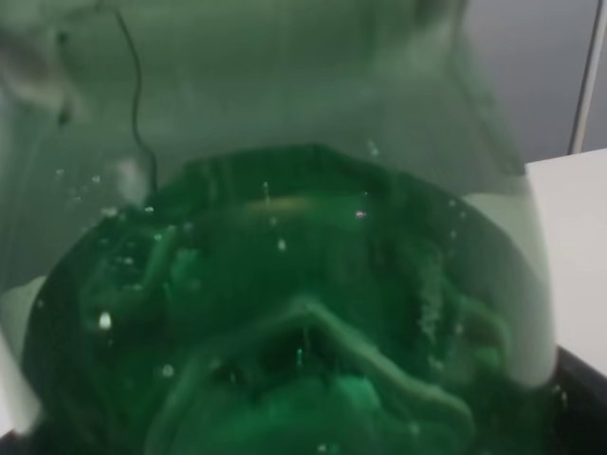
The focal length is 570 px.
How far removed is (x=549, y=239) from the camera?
0.324 meters

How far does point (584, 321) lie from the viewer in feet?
0.899

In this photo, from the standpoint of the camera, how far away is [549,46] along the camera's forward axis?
0.478m

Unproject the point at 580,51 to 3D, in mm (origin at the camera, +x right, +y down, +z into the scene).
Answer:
(227, -150, 485)

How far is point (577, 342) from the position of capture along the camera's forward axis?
26.5cm

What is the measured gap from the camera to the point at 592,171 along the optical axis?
376mm

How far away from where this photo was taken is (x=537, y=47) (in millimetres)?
477

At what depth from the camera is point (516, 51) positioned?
477mm

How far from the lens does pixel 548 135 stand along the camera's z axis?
1.724 ft

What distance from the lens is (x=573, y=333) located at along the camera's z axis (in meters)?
0.269

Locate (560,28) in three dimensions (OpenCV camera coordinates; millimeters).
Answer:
(203, -164, 470)

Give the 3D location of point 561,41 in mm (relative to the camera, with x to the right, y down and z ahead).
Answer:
(208, -156, 477)
